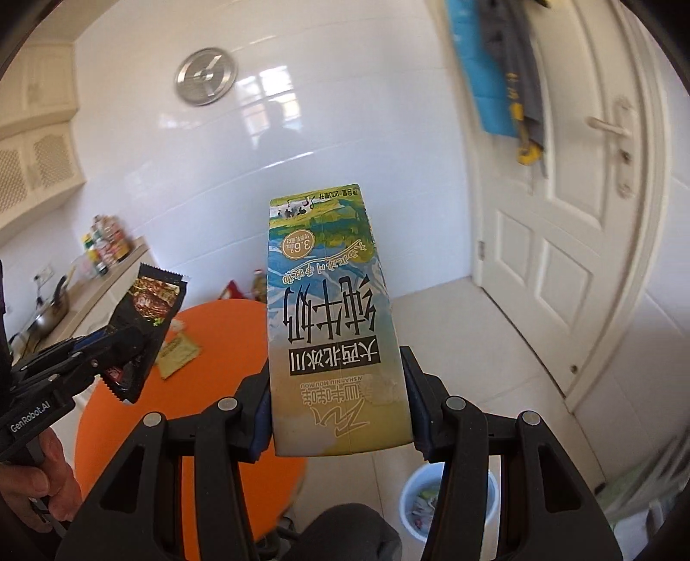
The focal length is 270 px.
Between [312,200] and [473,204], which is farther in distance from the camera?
[473,204]

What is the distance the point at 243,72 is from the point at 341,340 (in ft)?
4.08

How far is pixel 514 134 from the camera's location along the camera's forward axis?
2.065 feet

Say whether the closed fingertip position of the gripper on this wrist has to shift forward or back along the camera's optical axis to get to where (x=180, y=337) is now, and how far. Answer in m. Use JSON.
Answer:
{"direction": "forward", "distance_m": 0.327}

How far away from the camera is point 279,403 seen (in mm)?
85

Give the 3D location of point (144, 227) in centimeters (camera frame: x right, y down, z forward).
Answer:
(-102.8, -30.7, 111.4)

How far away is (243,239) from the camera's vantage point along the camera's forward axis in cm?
122.7

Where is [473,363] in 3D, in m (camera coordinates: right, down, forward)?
(0.587, 0.338, 1.012)

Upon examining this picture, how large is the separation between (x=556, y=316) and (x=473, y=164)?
768 millimetres

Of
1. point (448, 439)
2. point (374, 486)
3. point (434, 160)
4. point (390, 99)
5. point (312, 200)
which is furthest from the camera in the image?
point (434, 160)

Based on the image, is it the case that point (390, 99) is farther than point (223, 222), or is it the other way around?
point (223, 222)

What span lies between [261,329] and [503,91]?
0.96m

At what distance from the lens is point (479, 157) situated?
965 millimetres

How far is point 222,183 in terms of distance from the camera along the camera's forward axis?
1.07 metres

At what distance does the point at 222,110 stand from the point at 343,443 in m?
1.26

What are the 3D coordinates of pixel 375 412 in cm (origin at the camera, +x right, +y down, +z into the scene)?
(1.3, 4.3, 8.2)

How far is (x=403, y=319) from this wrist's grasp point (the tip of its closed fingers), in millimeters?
1277

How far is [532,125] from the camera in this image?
1.616ft

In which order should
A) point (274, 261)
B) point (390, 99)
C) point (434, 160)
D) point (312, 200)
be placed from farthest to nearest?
point (434, 160)
point (390, 99)
point (312, 200)
point (274, 261)

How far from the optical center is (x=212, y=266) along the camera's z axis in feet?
4.22

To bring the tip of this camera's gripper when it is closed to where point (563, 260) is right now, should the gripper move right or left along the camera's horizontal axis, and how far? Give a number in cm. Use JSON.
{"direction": "right", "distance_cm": 75.7}

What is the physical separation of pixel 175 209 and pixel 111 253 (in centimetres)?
42.6

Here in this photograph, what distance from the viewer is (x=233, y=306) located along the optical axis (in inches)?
20.70

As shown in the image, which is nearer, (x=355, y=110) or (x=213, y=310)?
(x=213, y=310)

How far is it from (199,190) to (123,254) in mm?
541

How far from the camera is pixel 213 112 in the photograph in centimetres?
89.1

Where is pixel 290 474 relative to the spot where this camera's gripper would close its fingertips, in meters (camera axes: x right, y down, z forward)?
(-0.055, 0.178, 0.115)
